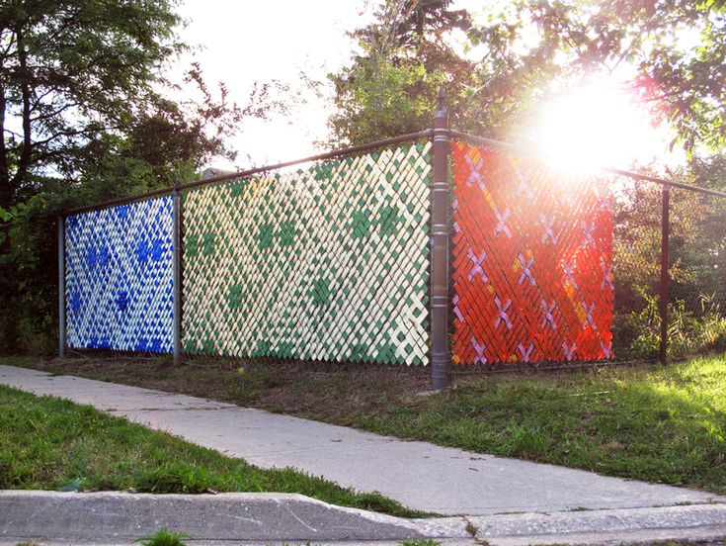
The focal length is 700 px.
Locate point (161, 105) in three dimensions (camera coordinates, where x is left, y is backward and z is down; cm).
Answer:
(533, -1858, -442)

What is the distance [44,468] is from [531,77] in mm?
9849

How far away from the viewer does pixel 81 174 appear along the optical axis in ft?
53.2

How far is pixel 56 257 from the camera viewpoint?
1166 centimetres

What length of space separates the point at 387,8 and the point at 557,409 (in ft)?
59.7

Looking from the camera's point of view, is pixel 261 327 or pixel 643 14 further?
pixel 643 14

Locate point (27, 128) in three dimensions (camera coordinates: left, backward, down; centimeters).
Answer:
(754, -1578, -325)

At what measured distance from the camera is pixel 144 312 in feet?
31.6

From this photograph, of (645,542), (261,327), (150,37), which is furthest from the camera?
(150,37)

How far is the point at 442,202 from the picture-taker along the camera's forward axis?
20.0 ft

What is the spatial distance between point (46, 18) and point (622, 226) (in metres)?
12.9

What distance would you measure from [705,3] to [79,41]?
39.9ft

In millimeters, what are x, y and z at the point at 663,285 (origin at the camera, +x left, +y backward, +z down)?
(-3411, -7984, 140)

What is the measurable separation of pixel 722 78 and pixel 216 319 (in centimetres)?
731

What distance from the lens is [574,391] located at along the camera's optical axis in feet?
18.7

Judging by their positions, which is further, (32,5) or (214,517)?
(32,5)

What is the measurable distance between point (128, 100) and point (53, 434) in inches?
584

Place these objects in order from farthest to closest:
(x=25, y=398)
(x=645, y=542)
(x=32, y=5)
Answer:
(x=32, y=5) → (x=25, y=398) → (x=645, y=542)

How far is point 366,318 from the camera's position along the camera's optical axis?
677 cm

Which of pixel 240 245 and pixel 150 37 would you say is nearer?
pixel 240 245

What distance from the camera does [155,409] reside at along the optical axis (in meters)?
6.23

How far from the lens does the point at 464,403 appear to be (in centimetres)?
552

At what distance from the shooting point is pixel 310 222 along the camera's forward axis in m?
7.55
